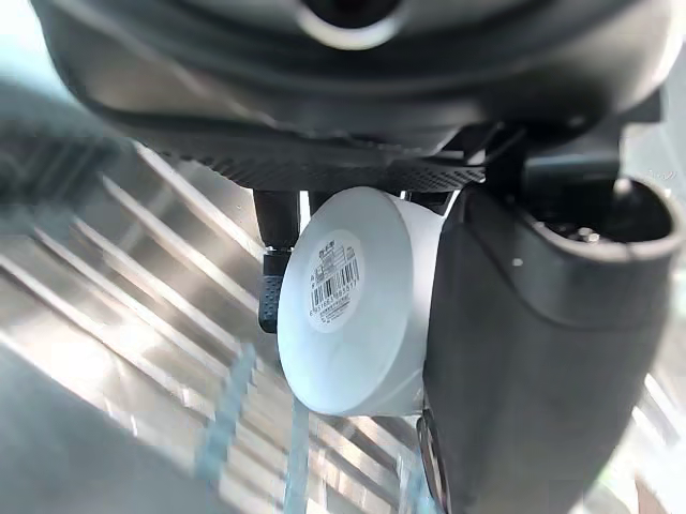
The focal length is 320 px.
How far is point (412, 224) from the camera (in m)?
0.077
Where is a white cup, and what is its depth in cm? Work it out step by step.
Position in the image: (358, 281)
Opposite edges: (344, 415), (368, 189)
Size in pixels = √((368 − 344)² + (415 − 189)²) = 227 px
Real size ≈ 6.0 cm
Depth = focal length × real size ÷ size in pixels = 320 × 6.0 ÷ 227 = 8.5 cm
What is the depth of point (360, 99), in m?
0.045
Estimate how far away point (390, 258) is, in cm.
7.7
